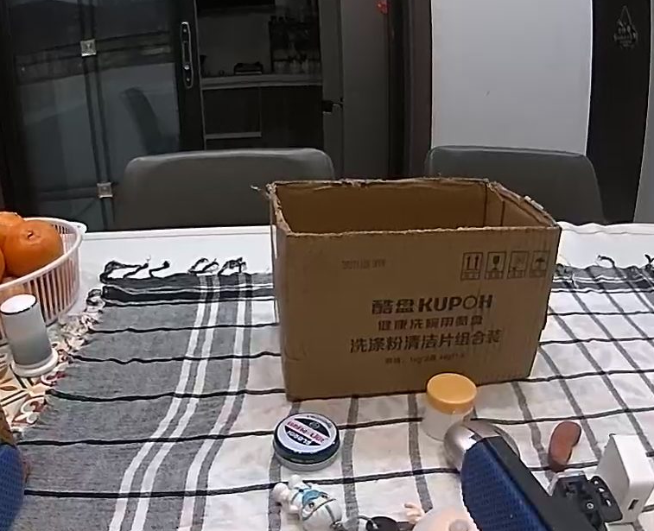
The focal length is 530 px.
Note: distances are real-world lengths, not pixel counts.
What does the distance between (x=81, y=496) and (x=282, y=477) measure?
0.15 meters

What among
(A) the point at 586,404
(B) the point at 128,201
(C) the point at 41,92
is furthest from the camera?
(C) the point at 41,92

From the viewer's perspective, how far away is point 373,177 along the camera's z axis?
6.298 ft

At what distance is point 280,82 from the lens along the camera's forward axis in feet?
10.96

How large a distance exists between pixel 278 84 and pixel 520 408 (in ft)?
10.56

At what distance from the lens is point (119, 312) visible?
0.58 meters

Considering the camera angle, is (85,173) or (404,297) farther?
(85,173)

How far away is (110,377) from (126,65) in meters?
1.42

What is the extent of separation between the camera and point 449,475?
0.36 metres

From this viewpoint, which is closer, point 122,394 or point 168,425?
point 168,425

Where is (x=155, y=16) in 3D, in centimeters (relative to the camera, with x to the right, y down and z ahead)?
(-52.1, -81.0, 151.4)

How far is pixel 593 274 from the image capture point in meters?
0.69

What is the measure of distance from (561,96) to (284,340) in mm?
1597

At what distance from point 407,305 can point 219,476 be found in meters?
0.19

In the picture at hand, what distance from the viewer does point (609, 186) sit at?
323.7 cm

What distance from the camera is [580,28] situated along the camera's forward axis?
1.53 metres

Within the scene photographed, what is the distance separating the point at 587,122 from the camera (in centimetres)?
165.9

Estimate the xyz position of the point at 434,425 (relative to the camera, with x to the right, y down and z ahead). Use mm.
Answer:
(87, 123, 397)

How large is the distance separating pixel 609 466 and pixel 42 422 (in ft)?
1.49

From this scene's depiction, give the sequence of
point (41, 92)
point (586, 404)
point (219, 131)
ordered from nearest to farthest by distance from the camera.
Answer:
point (586, 404) < point (41, 92) < point (219, 131)

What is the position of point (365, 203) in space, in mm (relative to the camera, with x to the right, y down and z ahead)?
(39, -62, 529)

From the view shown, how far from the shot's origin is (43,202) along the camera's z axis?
68.34 inches
